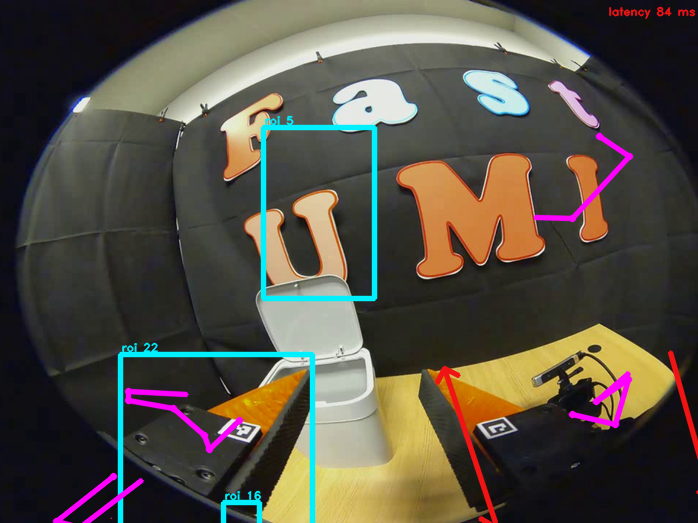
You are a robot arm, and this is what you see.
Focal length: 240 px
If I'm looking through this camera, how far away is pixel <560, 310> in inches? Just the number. 19.9
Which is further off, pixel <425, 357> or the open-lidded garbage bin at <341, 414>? pixel <425, 357>
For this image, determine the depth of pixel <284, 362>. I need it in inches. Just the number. 19.9
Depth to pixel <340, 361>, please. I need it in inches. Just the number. 18.9
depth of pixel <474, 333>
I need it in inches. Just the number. 23.5
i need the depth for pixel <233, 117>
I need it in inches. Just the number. 24.8
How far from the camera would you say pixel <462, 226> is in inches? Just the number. 20.3
